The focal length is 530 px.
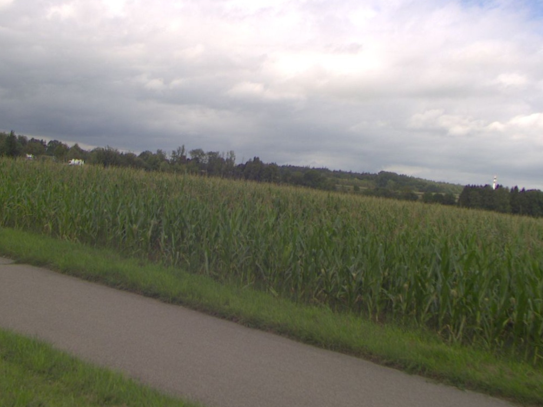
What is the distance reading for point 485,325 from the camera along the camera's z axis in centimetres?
848

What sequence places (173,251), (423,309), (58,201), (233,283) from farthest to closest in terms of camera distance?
(58,201) → (173,251) → (233,283) → (423,309)

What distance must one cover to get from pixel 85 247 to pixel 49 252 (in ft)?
2.73

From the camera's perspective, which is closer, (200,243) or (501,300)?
(501,300)

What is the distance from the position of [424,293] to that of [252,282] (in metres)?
2.98

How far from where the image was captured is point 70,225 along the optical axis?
454 inches

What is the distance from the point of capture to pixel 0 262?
29.9 feet

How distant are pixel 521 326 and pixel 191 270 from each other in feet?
17.8

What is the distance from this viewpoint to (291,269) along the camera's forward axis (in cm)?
1089

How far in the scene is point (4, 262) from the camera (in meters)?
9.14

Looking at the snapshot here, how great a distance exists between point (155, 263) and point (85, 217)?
6.57 ft

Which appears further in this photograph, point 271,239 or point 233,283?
point 271,239

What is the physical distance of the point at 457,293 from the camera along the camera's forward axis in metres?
8.20

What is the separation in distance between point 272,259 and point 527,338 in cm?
423

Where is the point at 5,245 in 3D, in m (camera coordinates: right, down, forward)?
(-5.20, 0.80, 9.96)

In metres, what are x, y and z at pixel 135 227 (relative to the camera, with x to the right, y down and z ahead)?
(-3.29, 0.57, 12.64)

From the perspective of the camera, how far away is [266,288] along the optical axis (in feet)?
31.0

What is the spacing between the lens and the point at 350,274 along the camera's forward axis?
8679 millimetres

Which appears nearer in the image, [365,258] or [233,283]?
[233,283]

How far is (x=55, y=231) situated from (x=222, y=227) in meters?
3.88

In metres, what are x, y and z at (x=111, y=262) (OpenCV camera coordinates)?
(-2.88, 1.03, 9.40)

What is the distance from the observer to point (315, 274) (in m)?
9.08

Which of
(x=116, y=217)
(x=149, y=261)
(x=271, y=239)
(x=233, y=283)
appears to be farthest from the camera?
(x=116, y=217)
